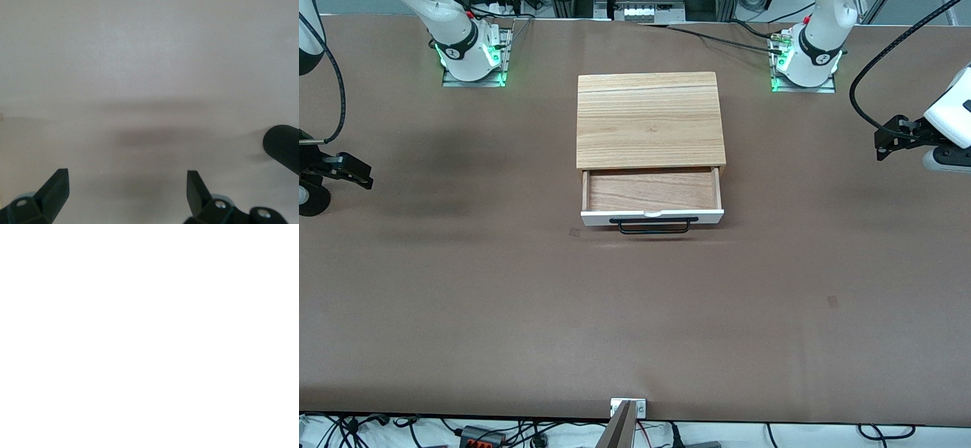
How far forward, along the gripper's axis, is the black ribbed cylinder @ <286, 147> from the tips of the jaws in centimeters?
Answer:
27.1 centimeters.
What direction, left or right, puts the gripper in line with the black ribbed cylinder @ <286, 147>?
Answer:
Right.
